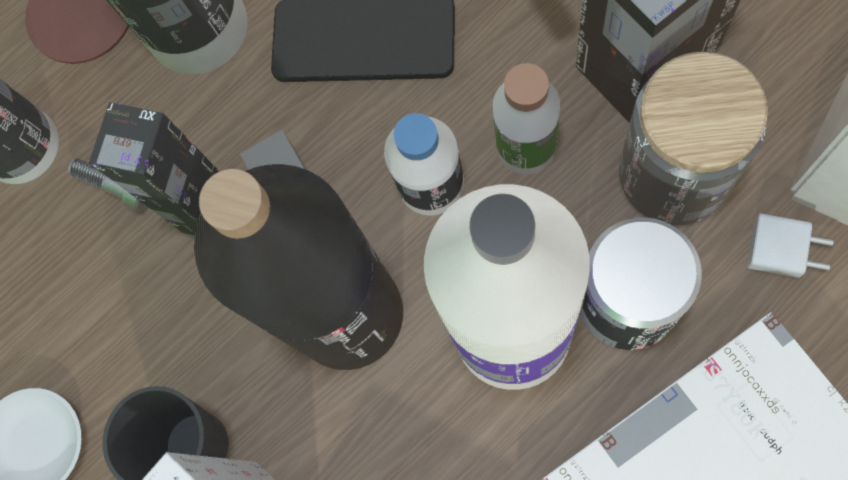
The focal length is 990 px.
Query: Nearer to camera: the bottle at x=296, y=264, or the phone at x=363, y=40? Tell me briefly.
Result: The bottle.
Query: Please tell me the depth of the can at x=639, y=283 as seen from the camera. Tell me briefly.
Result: Estimated at 637 mm.
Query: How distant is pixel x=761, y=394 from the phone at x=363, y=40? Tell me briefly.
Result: Close to 413 mm.
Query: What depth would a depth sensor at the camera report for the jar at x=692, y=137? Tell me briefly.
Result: About 629 mm from the camera.
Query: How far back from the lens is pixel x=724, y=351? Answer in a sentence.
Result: That's 698 mm.
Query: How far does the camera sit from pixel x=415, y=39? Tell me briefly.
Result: Roughly 807 mm.
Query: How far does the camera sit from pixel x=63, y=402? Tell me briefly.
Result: Around 754 mm.
